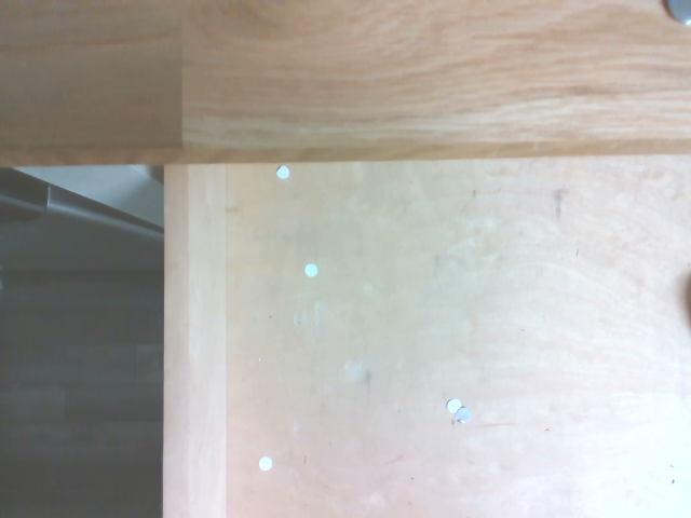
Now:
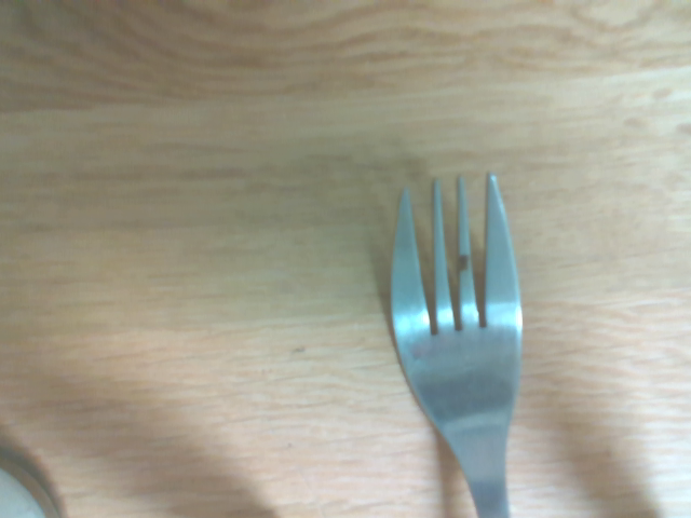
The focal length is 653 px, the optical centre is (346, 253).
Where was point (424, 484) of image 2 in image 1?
out of view
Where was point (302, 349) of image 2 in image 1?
out of view
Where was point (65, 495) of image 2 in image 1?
out of view
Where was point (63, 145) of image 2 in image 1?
out of view
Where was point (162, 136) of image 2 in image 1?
out of view
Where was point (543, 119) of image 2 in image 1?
out of view
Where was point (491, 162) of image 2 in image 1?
out of view
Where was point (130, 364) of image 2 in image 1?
out of view
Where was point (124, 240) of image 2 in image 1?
out of view
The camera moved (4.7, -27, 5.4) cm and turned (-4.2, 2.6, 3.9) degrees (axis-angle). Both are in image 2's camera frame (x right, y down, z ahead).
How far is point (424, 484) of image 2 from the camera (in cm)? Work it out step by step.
Match in image 1: out of view, so can't triangulate
Depth by eye ~ 14.8 cm
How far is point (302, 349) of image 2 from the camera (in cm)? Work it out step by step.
Match in image 1: out of view, so can't triangulate
Depth by eye ~ 14.7 cm
